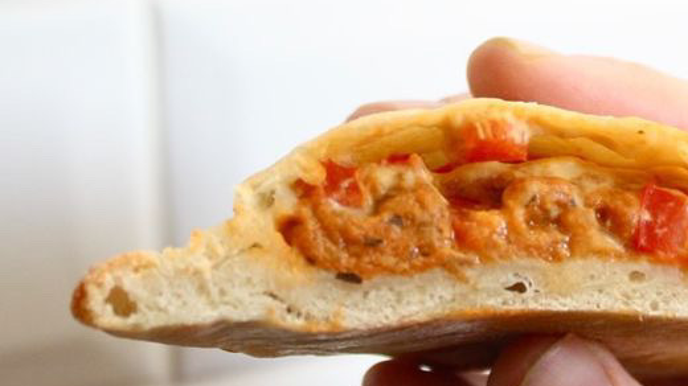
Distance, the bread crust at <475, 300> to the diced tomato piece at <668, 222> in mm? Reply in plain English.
About 32 mm apart.
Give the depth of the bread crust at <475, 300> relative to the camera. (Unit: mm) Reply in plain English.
335 mm or so.
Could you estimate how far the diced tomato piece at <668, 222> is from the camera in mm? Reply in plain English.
341 mm.
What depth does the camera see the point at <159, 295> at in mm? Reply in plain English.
Roughly 324 mm.
